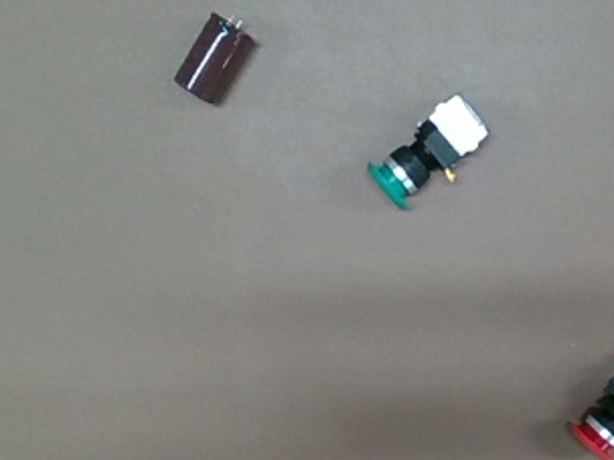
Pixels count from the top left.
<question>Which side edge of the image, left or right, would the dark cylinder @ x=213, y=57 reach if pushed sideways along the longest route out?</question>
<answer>right</answer>
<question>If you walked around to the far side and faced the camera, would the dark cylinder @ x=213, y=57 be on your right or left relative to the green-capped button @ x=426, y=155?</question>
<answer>right</answer>
